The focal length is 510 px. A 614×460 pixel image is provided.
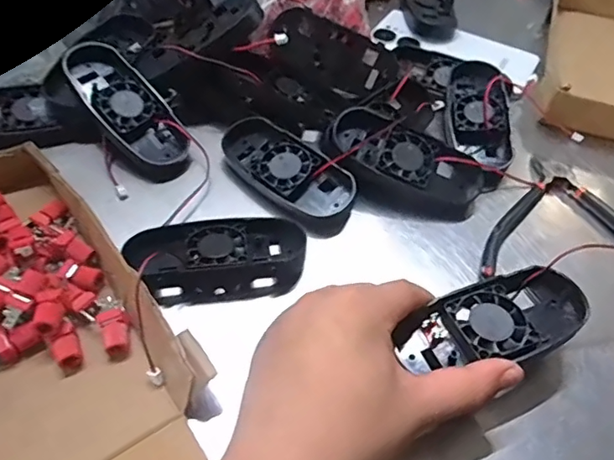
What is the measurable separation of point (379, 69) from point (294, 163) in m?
0.134

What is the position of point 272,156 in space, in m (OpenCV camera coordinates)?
(-0.026, -0.056, 0.388)

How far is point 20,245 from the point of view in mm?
312

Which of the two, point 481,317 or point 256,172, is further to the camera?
point 256,172

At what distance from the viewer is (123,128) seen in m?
0.385

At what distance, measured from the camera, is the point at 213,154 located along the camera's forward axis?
416 millimetres

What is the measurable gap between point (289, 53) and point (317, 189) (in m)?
0.132

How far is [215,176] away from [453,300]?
0.206 meters

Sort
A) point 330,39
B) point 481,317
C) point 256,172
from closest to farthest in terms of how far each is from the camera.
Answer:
point 481,317, point 256,172, point 330,39

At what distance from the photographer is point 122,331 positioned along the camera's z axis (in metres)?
0.297

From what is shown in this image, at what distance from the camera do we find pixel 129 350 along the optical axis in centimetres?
29.5

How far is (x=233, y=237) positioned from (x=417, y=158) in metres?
0.149

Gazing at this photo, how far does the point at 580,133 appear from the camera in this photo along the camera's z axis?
441 millimetres

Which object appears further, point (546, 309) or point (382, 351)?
point (546, 309)

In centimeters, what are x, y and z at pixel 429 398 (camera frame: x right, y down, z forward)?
(5.6, 7.8, 23.7)

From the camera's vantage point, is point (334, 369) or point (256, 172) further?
point (256, 172)

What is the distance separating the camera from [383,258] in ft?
1.272

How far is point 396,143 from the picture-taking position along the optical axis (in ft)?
1.253

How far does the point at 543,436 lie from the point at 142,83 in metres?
0.367

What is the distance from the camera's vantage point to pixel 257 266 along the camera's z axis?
32.8 centimetres

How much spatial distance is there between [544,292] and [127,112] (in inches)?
12.53

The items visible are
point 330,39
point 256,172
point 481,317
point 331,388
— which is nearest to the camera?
point 331,388

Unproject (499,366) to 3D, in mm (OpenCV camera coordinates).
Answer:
(96, 68, 256)
